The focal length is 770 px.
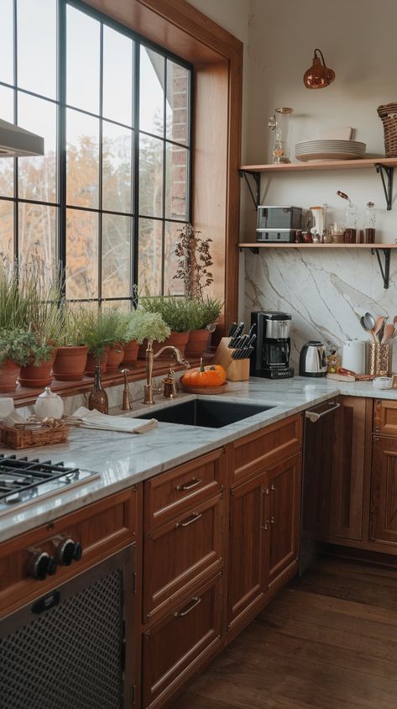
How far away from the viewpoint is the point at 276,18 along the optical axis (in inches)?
174

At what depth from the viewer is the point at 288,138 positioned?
14.6 feet

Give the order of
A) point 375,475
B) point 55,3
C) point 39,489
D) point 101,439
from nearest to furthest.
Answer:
point 39,489 → point 101,439 → point 55,3 → point 375,475

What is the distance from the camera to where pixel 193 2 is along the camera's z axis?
388cm

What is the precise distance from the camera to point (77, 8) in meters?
3.38

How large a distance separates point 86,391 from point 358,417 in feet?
4.90

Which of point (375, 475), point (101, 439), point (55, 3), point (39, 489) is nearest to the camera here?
point (39, 489)

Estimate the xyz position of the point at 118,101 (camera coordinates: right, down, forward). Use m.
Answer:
(-0.38, -1.22, 3.70)

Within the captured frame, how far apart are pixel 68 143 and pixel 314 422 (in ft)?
5.54

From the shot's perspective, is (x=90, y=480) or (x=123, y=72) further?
(x=123, y=72)

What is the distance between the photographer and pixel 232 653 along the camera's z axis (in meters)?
2.97

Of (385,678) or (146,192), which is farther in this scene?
(146,192)

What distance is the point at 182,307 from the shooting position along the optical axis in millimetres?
3900

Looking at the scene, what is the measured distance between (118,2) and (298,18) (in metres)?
1.35

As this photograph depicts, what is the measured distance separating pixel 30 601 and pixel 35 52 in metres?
2.22

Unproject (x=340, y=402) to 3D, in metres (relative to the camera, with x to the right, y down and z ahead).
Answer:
(0.72, 0.25, 3.93)

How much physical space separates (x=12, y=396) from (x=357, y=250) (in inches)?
92.8

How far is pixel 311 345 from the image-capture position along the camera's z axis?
14.0ft

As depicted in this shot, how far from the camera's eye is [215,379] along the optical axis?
3.67m

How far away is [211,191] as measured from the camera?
442 centimetres

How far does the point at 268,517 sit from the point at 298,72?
2577 mm

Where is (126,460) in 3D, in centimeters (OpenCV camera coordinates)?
(-22, 33, 238)

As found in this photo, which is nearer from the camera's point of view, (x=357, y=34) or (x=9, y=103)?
(x=9, y=103)
